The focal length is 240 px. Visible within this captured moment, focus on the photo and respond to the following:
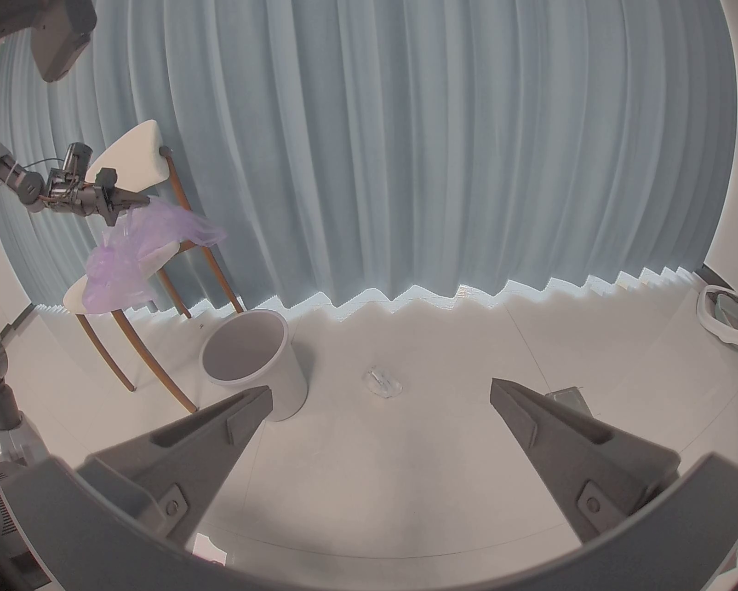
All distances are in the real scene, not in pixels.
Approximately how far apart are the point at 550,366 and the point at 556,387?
0.079 m

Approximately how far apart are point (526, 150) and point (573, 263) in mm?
524

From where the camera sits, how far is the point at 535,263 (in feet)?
2.565

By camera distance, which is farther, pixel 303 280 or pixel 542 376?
pixel 303 280

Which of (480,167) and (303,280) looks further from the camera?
(303,280)

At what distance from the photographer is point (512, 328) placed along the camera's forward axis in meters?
0.760

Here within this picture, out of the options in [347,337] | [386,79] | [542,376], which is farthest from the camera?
[347,337]

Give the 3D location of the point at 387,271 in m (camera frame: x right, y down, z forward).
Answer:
(0.069, -0.086, 0.860)

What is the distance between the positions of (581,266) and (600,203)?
0.886 ft

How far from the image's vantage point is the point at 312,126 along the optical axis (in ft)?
1.819

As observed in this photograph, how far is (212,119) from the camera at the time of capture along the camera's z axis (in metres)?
0.542

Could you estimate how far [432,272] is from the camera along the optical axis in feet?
2.841

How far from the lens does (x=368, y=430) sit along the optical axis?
57.4 cm

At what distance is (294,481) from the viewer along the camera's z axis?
1.584 ft

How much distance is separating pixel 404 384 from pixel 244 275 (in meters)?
0.718

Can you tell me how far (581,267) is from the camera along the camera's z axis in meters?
0.772

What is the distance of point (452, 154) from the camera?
581 mm

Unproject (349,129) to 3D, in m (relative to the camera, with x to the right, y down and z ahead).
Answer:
(-0.061, -0.474, 0.595)

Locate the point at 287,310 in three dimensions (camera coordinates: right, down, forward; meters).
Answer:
(-0.346, 0.066, 0.997)

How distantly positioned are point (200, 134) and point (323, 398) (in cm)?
87.5

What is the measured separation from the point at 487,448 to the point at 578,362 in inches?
16.57

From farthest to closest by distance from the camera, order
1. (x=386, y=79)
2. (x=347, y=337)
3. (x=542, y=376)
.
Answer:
(x=347, y=337) → (x=542, y=376) → (x=386, y=79)

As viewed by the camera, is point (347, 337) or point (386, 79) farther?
point (347, 337)
